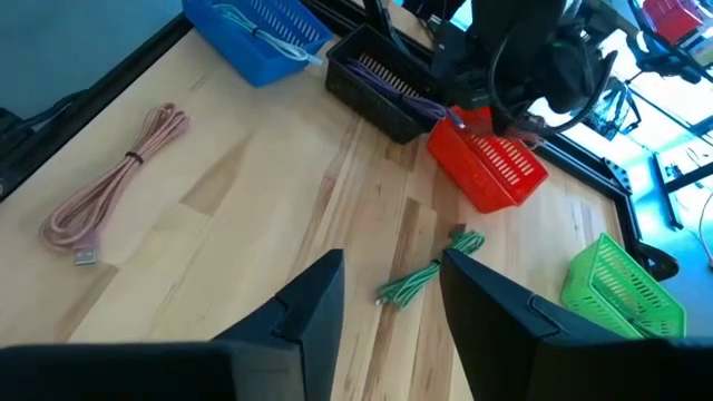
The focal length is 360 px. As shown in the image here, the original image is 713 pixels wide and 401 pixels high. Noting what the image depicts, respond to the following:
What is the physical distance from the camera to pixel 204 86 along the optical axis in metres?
0.40

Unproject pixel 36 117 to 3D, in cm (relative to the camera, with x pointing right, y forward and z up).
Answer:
(-26.2, 28.5, 6.6)

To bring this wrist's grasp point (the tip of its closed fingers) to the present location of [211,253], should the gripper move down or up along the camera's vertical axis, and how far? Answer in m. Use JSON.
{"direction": "down", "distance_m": 0.028}

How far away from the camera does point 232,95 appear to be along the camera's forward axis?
1.330ft

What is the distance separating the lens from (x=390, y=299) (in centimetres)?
35.9

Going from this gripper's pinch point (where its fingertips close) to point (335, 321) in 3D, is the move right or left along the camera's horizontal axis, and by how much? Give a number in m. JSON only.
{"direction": "left", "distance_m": 0.017}

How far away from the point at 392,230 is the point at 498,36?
0.22 metres

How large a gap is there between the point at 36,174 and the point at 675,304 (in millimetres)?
732

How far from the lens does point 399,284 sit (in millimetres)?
363

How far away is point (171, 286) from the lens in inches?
11.35

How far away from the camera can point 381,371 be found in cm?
32.9

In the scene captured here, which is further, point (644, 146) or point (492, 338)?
point (644, 146)

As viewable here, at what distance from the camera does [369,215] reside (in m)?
0.41

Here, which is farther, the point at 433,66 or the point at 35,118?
the point at 433,66

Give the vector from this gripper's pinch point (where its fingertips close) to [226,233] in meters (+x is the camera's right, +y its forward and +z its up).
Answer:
(-0.136, 0.219, -0.011)

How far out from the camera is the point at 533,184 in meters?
0.49

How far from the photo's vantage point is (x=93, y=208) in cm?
28.3

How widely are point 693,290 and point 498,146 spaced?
2648mm

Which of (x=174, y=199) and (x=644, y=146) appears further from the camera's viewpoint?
(x=644, y=146)

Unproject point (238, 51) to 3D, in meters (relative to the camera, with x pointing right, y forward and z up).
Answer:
(-0.140, 0.402, 0.167)

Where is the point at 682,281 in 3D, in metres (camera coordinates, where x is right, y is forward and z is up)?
(2.018, 2.261, -0.511)

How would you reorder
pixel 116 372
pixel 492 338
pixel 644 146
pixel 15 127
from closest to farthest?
pixel 116 372, pixel 492 338, pixel 15 127, pixel 644 146

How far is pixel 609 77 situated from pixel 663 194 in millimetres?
3232

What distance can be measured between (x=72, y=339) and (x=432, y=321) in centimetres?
30.5

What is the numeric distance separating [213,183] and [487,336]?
12.72 inches

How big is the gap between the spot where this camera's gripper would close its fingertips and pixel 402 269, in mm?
290

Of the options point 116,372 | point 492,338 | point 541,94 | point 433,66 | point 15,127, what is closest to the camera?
point 116,372
